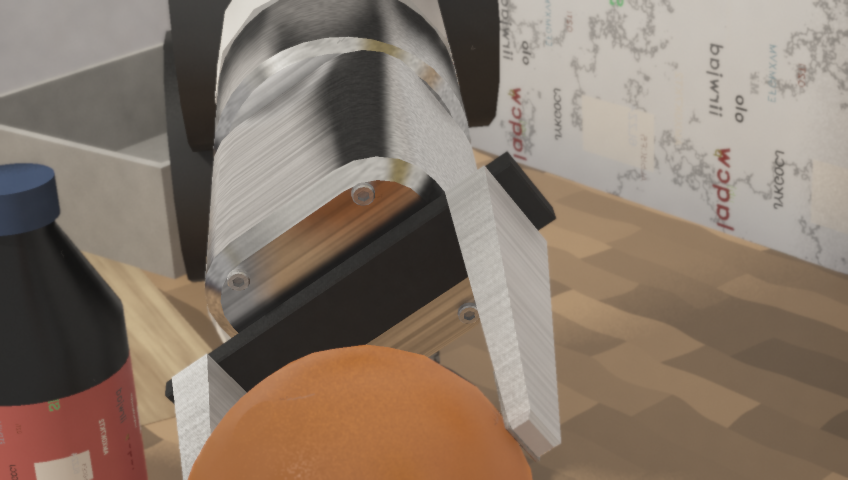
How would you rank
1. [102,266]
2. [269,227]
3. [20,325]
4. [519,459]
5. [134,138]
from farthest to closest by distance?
1. [134,138]
2. [102,266]
3. [20,325]
4. [269,227]
5. [519,459]

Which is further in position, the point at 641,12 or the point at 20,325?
the point at 641,12

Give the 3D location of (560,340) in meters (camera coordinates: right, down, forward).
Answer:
(0.063, 0.046, 0.712)

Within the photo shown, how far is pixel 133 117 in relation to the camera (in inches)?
39.47

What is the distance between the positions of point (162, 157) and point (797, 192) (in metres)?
0.396

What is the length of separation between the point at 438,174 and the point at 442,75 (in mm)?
60

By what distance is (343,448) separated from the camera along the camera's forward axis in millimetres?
246

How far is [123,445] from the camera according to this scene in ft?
1.650

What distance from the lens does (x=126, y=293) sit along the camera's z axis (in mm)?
790

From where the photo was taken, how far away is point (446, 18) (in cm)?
45.3

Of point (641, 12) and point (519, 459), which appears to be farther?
point (641, 12)

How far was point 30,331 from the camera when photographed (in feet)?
1.554

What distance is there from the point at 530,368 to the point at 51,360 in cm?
23.9

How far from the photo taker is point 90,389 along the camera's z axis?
1.594 ft

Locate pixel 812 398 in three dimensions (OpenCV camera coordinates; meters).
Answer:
(0.162, 0.066, 0.648)

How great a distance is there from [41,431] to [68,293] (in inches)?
1.72

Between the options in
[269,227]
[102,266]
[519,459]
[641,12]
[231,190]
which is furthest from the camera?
[641,12]

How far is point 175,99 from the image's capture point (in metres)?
0.502

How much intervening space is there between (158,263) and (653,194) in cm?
29.5

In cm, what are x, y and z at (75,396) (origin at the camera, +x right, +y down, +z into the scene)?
(-10.8, 4.9, 48.3)

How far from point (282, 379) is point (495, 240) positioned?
0.058 metres

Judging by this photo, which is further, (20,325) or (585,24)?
(585,24)

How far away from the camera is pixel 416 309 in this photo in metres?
0.339
